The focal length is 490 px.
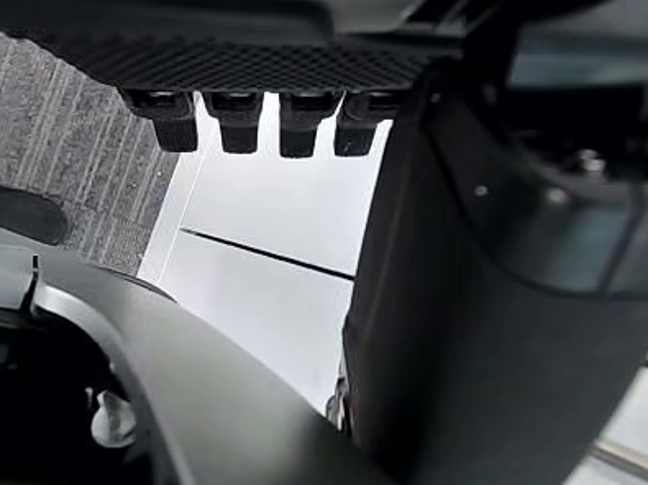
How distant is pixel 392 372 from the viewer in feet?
0.213

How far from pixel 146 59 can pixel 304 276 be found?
28.6cm

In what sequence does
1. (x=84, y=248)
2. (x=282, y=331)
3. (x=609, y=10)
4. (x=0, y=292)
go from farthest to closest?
(x=84, y=248), (x=282, y=331), (x=0, y=292), (x=609, y=10)

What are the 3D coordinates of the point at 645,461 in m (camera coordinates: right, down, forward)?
(0.098, 0.067, 0.160)

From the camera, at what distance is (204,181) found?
1.835ft

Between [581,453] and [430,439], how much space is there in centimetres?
1.7

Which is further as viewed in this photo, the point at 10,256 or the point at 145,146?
the point at 145,146

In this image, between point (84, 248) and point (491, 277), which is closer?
point (491, 277)

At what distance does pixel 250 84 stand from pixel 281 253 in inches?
12.10

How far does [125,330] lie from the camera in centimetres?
7.1

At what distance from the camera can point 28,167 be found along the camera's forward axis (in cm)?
55.0

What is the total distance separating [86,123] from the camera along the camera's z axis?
0.579m

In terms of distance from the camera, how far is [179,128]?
0.419 ft

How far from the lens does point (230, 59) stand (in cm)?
7.3

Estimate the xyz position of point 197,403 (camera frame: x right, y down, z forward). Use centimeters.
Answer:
(-1.6, 2.0, 6.0)

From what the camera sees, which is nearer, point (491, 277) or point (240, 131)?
point (491, 277)

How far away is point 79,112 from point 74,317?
0.585 meters

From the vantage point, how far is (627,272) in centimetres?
5.0

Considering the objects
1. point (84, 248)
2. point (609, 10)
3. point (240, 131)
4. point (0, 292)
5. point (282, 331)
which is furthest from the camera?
point (84, 248)

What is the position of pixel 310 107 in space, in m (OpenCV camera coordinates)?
(-0.003, -0.031, 0.112)

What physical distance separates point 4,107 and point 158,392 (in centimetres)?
60.7

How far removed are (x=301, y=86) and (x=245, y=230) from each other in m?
0.369

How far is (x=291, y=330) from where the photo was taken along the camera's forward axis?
345 mm
